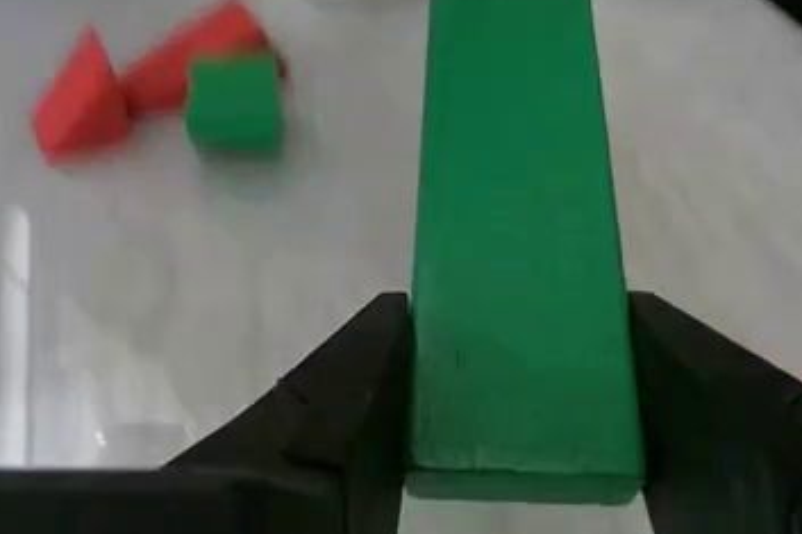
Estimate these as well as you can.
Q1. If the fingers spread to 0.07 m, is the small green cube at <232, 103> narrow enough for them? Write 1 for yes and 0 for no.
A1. 1

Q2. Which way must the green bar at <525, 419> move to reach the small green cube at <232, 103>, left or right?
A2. left

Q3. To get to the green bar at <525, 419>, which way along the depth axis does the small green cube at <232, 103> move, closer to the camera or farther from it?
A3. closer

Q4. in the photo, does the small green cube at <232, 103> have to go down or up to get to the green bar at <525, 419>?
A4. down

